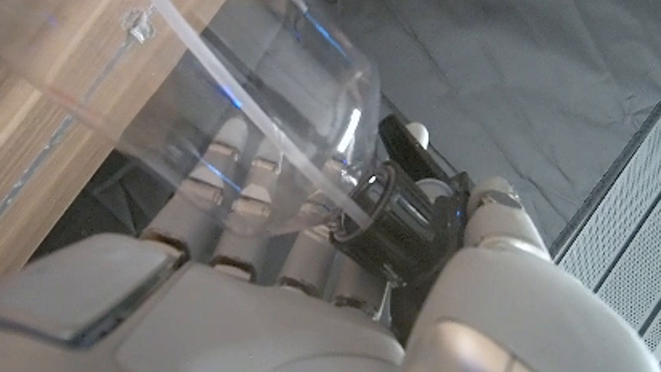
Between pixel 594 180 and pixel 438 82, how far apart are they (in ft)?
1.582

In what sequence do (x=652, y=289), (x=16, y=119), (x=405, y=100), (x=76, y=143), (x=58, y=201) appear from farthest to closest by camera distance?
(x=652, y=289)
(x=405, y=100)
(x=58, y=201)
(x=76, y=143)
(x=16, y=119)

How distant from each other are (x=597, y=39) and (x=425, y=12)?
40.5cm

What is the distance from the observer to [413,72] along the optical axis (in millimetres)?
649

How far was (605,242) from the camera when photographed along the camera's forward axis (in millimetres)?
1373

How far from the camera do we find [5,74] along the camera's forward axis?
16.5cm

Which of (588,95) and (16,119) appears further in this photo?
(588,95)

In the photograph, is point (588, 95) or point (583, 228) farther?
point (583, 228)

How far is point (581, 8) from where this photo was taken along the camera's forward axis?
2.354 ft

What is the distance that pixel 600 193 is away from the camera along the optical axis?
2.773 feet

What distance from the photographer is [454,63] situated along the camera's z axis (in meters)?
0.670

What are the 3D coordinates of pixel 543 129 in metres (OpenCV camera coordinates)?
(0.456, -0.112, 0.760)

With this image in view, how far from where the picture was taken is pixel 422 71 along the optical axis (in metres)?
0.654

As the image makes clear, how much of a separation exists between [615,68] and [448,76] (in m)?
0.414

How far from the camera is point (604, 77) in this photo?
0.773m

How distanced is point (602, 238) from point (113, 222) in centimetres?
164.8

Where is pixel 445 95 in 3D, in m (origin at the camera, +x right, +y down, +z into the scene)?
(0.218, -0.158, 0.679)

